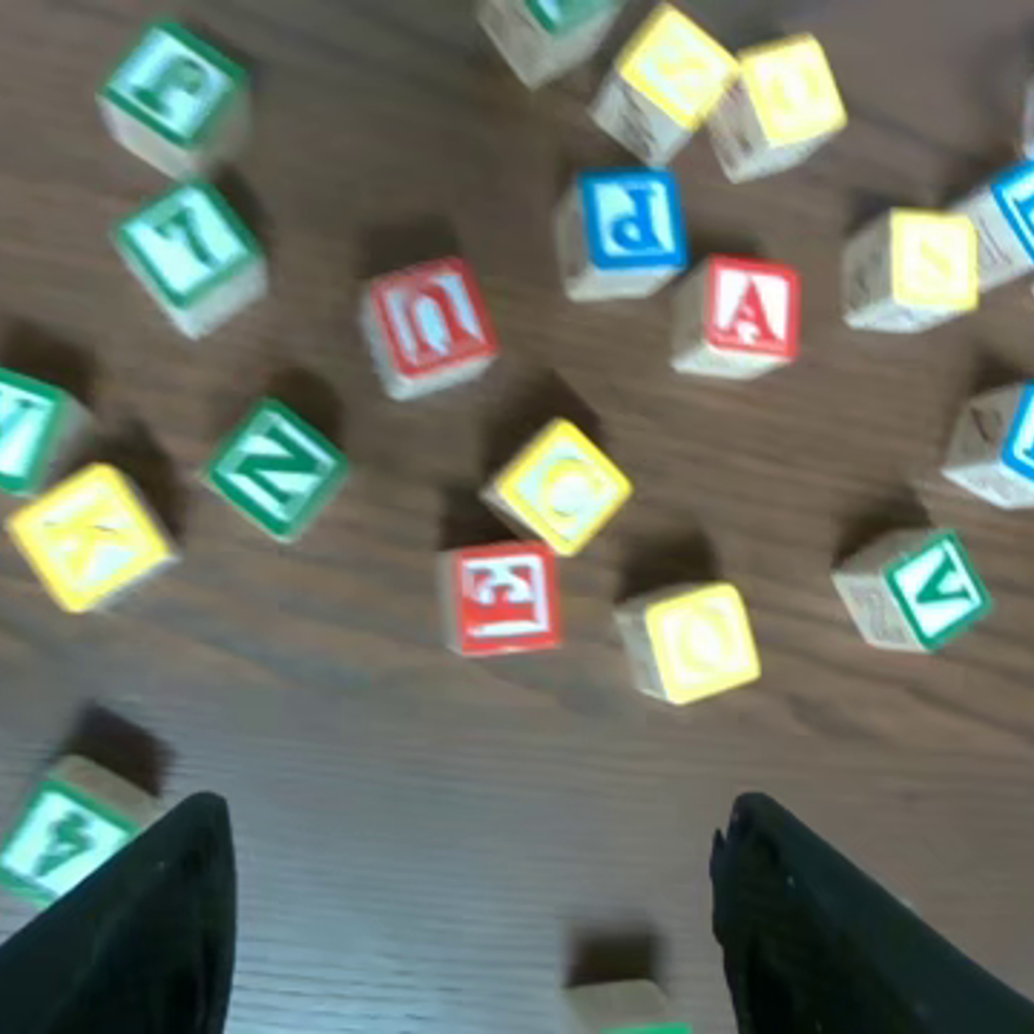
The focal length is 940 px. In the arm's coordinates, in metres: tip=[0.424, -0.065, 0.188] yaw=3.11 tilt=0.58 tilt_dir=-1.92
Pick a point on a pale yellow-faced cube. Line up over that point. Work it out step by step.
Pale yellow-faced cube: at (676, 70)
Going straight down, the gripper lands at: (337, 687)
Gap right in the image: about 0.098 m
Gap up in the image: about 0.190 m
Image right, in the arm's axes = (cos(yaw), sin(yaw)) = (cos(3.11), sin(3.11)) = (-1.000, 0.032)
Image up, in the arm's axes = (-sin(yaw), cos(yaw)) = (-0.032, -1.000)
Move = gap right * image right + gap up * image up = 0.098 * (-1.000, 0.032) + 0.190 * (-0.032, -1.000) = (-0.104, -0.187) m
Goal = tip + move = (0.424, -0.065) + (-0.104, -0.187) = (0.320, -0.252) m
Distance to move = sqrt((-0.104)^2 + (-0.187)^2) = 0.214 m
Lined up already (within 0.02 m)? 0.214 >= 0.02, so no
